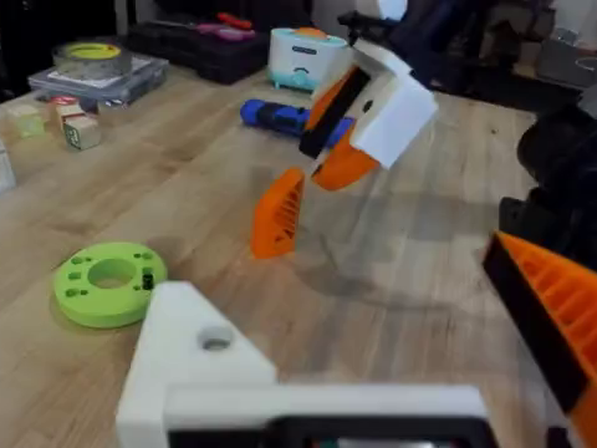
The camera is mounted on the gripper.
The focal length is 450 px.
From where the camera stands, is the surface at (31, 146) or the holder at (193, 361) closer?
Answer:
The holder at (193, 361)
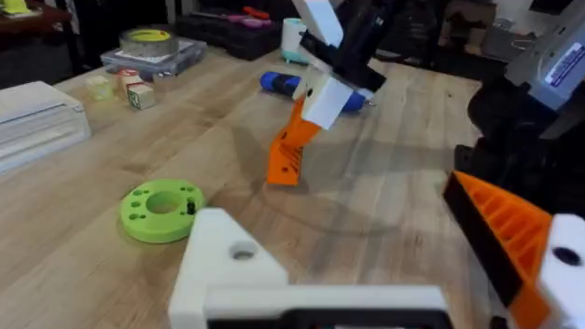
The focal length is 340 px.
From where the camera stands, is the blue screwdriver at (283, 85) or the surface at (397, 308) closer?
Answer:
The surface at (397, 308)
